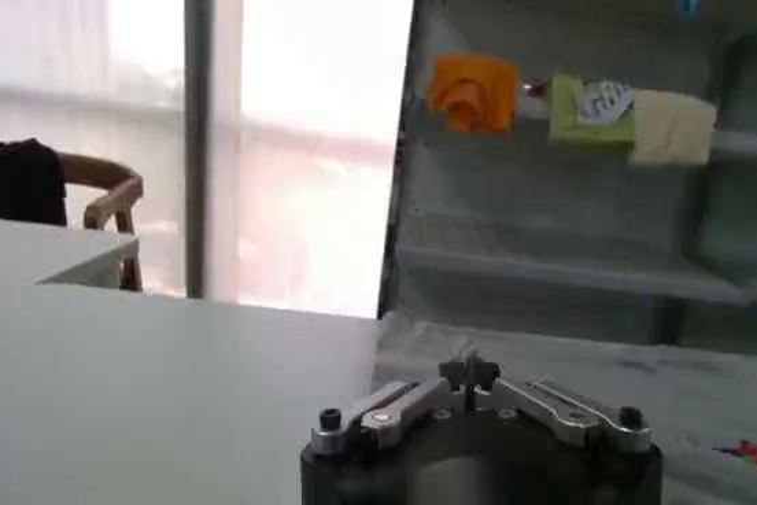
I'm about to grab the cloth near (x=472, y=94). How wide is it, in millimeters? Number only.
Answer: 180
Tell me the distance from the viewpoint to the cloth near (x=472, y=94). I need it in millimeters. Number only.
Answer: 931
